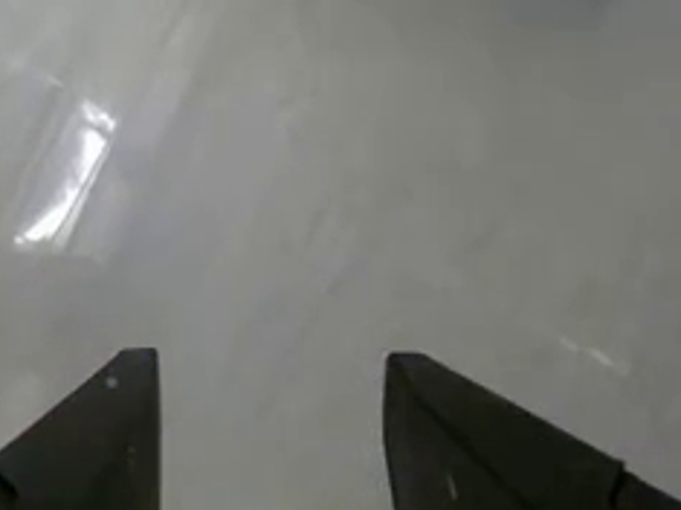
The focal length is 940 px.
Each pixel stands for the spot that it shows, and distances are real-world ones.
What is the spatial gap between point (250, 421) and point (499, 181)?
10.5cm

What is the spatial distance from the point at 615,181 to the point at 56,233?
0.18 metres

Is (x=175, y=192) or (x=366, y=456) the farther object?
(x=366, y=456)

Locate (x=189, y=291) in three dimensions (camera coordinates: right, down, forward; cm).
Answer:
(-4.1, 1.0, 25.0)

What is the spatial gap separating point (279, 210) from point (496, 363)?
8.5 cm

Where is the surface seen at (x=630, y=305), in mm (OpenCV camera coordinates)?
(90, 16, 318)

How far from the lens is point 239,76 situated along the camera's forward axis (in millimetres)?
254

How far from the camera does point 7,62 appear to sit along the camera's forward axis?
22.6cm

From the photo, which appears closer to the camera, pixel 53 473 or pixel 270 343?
pixel 53 473

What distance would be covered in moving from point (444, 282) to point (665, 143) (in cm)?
9.3

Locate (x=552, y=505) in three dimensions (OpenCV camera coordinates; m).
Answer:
(0.015, 0.018, 0.073)

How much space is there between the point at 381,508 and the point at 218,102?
12.5 centimetres

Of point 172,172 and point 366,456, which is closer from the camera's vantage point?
point 172,172

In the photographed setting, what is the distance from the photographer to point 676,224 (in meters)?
0.33

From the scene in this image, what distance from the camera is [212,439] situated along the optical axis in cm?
25.4

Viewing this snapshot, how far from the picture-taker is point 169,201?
246mm

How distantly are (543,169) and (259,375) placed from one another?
11.0 centimetres

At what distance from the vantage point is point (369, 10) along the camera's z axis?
27.2 cm

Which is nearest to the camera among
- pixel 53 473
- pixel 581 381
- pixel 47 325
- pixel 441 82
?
pixel 53 473

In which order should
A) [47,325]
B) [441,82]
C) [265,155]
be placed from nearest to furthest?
[47,325] → [265,155] → [441,82]

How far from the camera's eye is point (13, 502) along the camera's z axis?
66mm

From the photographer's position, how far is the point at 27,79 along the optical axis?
22.8cm

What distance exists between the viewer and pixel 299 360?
0.27m
